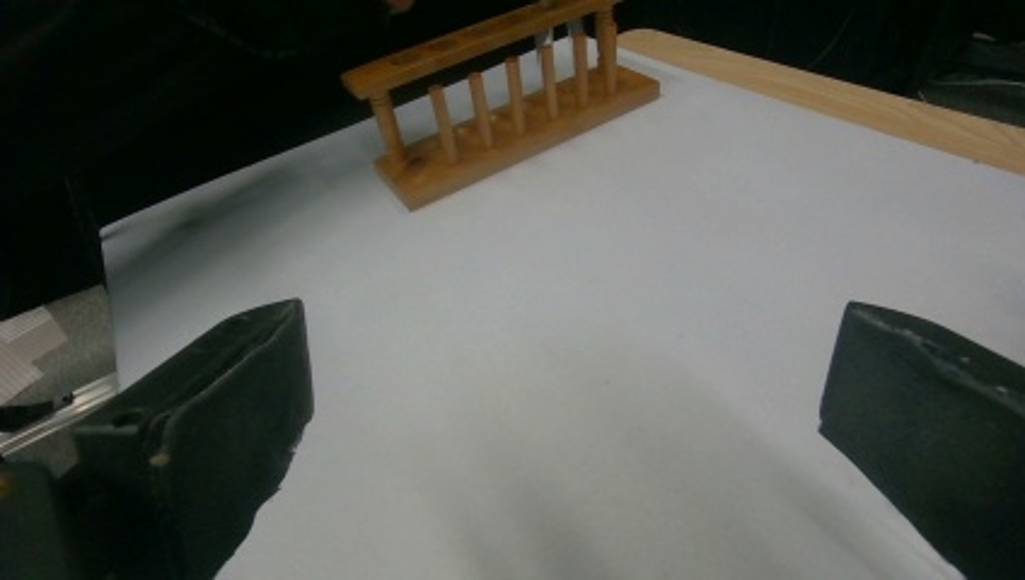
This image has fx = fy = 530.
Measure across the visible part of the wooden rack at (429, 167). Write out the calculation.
True size ≈ 21.1 cm
Opposite edges: (383, 140), (616, 33)
Apparent size = √((616 − 383)² + (140 − 33)²) = 256 px
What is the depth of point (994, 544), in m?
0.063
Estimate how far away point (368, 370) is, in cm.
28.1
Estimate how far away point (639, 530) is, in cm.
20.3
